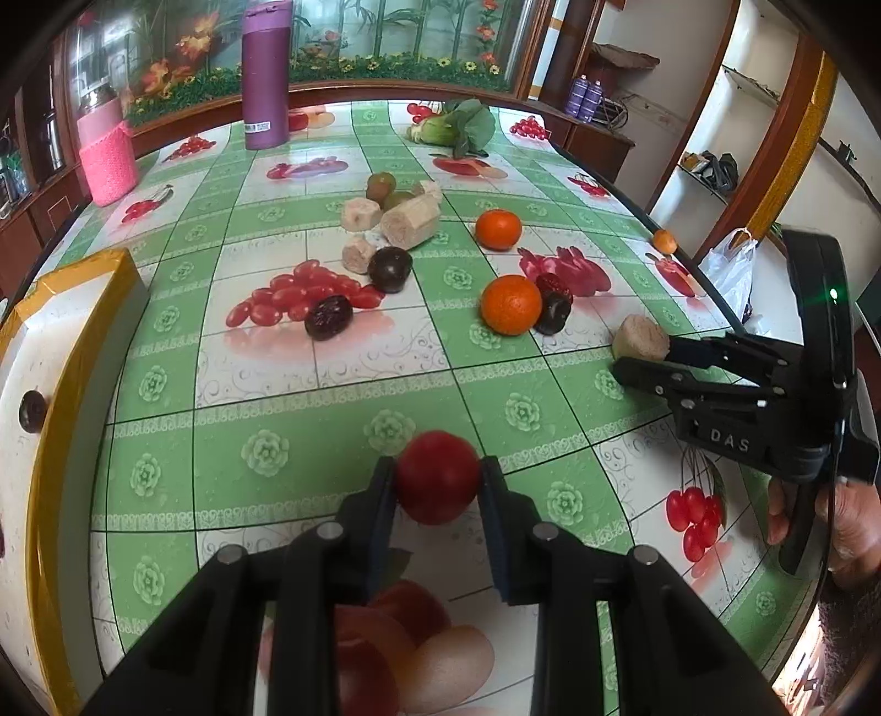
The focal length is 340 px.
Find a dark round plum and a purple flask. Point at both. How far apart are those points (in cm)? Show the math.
Dark round plum: at (390, 267), depth: about 18.5 cm
Purple flask: at (267, 113), depth: about 28.4 cm
Offset in the image plane: about 32.5 cm
Depth offset = 28.4 - 18.5 = 9.9 cm
Straight-line distance = sqrt(offset in the image plane^2 + depth offset^2) = sqrt(32.5^2 + 9.9^2) = 34.0 cm
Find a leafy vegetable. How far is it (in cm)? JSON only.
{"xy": [466, 125], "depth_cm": 33.5}
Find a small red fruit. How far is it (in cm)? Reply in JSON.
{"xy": [695, 503], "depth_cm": 14.9}
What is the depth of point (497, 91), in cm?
97.8
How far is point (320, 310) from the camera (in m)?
0.16
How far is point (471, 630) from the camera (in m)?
0.10
